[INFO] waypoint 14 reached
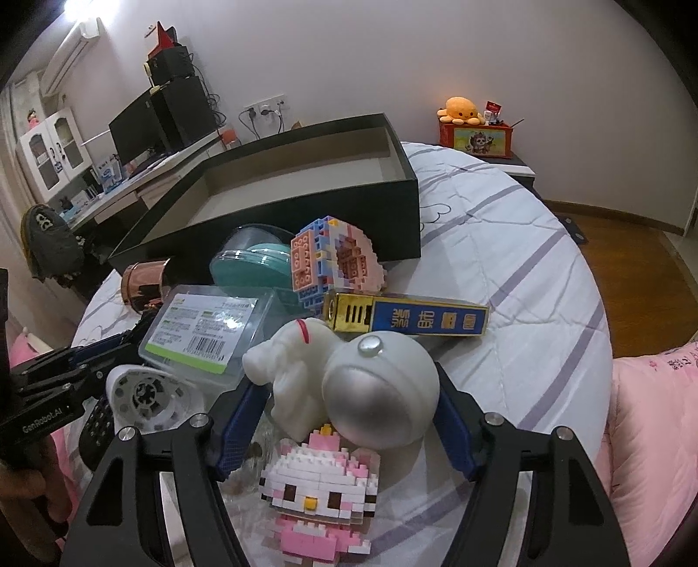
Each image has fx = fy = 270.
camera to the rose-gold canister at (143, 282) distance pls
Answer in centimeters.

15.7cm

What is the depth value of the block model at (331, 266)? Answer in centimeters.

12.4cm

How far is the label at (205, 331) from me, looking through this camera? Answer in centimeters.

12.8cm

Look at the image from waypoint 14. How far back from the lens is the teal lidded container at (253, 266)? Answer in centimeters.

13.8cm

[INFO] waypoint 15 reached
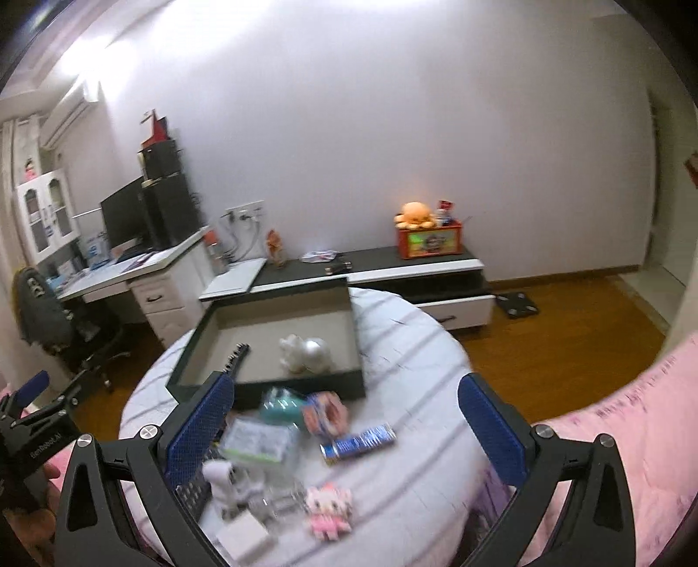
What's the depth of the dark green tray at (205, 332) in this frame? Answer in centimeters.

45.2cm

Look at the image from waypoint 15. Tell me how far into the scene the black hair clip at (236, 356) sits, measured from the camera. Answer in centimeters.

40.8cm

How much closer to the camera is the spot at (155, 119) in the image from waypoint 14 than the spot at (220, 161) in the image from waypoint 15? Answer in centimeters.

45.0cm

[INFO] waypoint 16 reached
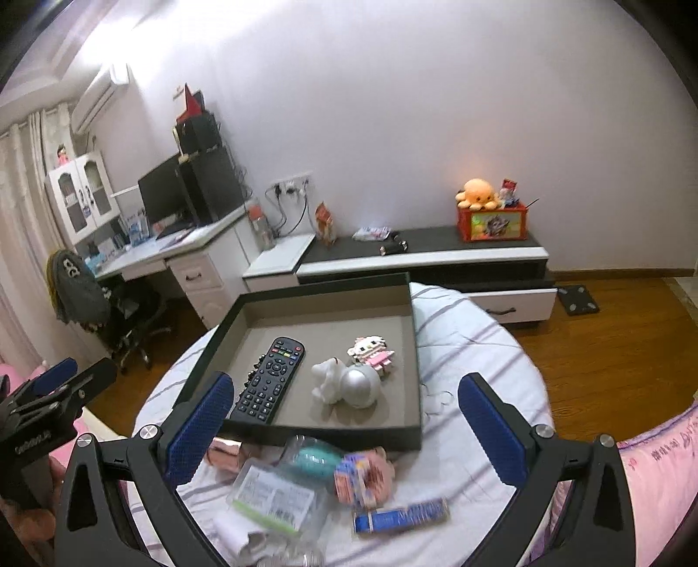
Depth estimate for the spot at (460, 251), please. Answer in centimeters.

109.4cm

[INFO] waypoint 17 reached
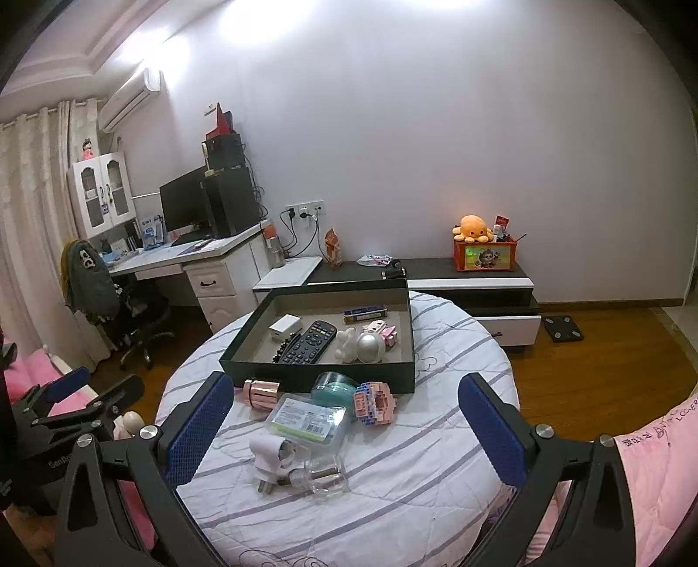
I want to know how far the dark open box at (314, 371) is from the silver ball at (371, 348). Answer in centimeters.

8.8cm

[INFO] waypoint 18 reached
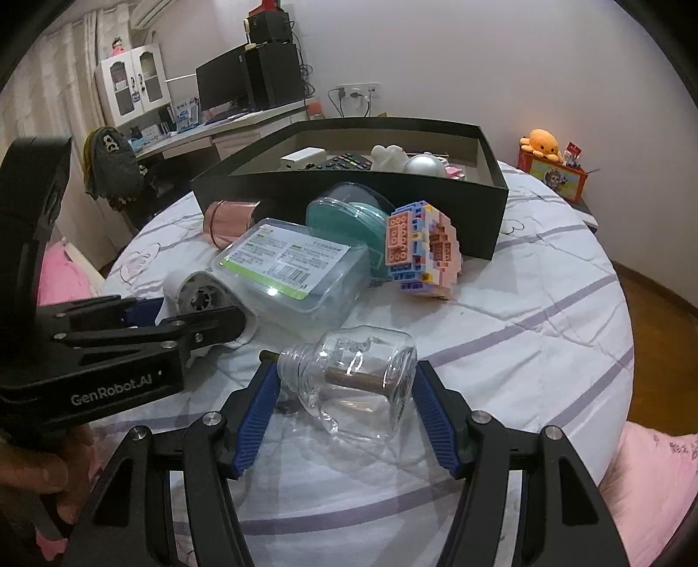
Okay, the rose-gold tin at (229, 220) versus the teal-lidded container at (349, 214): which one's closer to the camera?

the teal-lidded container

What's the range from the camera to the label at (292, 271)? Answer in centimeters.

14.1cm

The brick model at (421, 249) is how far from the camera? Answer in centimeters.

12.8cm

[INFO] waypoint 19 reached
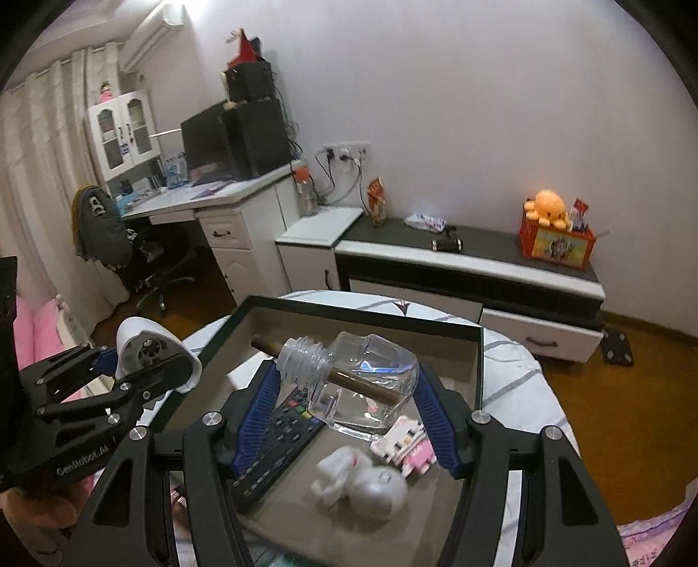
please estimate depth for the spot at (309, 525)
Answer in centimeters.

16.4cm

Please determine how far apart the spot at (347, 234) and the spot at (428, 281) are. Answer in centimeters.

43.3cm

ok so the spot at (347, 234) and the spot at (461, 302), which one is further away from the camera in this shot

the spot at (347, 234)

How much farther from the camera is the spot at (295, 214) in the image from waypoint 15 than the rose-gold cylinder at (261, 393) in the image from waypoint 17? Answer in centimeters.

114.4cm

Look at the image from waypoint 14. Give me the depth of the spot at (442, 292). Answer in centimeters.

15.0cm

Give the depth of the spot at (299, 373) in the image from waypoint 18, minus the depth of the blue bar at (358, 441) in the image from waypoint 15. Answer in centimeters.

-15.2cm

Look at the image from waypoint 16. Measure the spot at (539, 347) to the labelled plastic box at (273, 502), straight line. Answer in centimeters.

129.5cm

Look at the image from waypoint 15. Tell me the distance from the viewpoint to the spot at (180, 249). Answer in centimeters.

117.5cm

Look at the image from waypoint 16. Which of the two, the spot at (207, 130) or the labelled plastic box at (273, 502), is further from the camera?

the spot at (207, 130)

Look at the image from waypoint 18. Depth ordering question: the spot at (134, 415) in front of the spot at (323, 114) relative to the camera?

yes

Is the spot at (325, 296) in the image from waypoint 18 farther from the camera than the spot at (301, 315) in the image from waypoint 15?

no

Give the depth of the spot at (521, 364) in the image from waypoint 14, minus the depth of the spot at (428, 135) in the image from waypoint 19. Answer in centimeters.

-87.7cm

